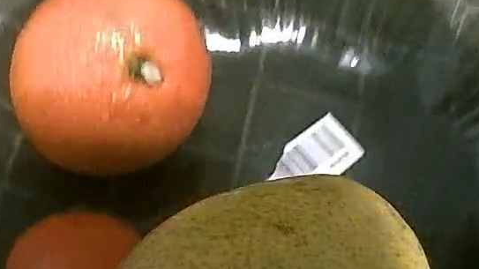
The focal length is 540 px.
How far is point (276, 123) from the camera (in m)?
0.198
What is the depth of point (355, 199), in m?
0.096
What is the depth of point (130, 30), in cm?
14.3
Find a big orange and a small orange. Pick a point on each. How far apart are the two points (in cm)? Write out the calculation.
Big orange: pixel (108, 78), depth ~ 14.2 cm
Small orange: pixel (63, 261), depth ~ 13.3 cm
Difference in the image plane ~ 5.0 cm
Depth difference = 14.2 - 13.3 = 0.9 cm
Straight-line distance = sqrt(difference in the image plane**2 + depth difference**2) = sqrt(5.0**2 + 0.9**2) = 5.1 cm
